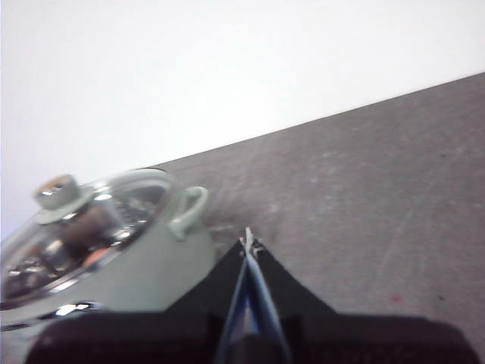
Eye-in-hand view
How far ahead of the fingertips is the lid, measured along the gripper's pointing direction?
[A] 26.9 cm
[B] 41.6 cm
A

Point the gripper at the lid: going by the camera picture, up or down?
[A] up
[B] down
B

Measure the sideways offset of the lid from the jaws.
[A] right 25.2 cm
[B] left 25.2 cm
B

